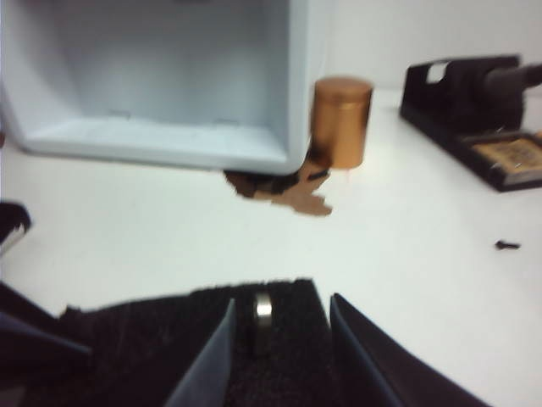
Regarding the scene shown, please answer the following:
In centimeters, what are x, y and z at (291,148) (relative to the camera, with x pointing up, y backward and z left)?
(4.0, -28.9, -1.2)

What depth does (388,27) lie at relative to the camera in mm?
454

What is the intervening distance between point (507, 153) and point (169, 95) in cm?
28.5

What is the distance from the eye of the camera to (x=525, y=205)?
272 millimetres

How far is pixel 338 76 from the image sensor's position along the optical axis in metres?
0.315

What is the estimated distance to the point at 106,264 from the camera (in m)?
0.226

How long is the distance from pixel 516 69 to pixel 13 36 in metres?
0.388

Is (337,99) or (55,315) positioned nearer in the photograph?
(55,315)

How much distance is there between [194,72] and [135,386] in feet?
0.944

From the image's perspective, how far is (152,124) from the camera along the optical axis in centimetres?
34.5

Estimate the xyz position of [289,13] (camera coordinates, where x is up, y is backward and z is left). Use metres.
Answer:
(0.117, -0.240, -0.008)

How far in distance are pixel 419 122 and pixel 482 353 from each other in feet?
0.798

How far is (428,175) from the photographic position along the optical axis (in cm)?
30.6

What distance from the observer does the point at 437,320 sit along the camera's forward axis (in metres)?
0.192

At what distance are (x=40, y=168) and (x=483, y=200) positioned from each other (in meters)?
0.345

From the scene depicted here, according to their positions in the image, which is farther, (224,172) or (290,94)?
(224,172)

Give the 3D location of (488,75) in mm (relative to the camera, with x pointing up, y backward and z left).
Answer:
(103, -315, -173)

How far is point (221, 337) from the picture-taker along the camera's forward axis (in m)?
0.086

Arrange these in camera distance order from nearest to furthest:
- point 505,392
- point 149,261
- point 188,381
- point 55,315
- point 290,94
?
point 188,381 → point 505,392 → point 55,315 → point 149,261 → point 290,94

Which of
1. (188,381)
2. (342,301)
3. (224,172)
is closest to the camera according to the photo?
(188,381)

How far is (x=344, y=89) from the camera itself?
0.946ft

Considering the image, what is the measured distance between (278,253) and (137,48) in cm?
20.5

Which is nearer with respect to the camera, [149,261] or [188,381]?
[188,381]
